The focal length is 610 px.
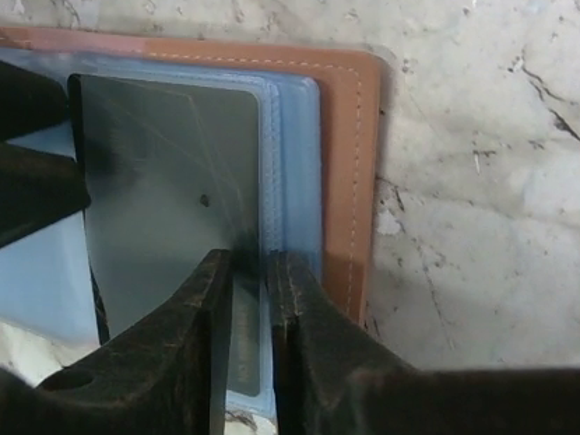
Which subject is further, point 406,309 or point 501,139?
point 406,309

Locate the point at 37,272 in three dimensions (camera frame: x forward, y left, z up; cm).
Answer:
(19.5, 8.2, -1.7)

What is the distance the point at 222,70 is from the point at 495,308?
0.085 m

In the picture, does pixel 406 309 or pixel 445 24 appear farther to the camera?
pixel 406 309

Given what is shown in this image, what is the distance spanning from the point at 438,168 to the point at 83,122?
9.3cm

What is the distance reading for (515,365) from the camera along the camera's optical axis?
0.140 m

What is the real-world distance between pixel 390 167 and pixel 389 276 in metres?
0.027

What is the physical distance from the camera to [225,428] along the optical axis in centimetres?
18.9

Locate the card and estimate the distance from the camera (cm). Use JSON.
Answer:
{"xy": [167, 183], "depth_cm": 15.6}

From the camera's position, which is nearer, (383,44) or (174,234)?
(383,44)

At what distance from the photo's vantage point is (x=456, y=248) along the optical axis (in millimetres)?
138

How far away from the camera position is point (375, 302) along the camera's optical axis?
0.152m

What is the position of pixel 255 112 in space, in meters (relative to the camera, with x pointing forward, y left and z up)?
(0.140, 0.008, 0.024)

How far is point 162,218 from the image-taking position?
16.1 cm

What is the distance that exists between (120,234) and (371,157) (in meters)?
0.075

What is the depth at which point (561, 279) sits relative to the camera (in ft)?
0.425

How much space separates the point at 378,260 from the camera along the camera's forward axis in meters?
0.148

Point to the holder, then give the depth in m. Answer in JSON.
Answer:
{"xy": [348, 169], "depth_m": 0.141}

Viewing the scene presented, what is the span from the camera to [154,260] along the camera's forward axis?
167 mm
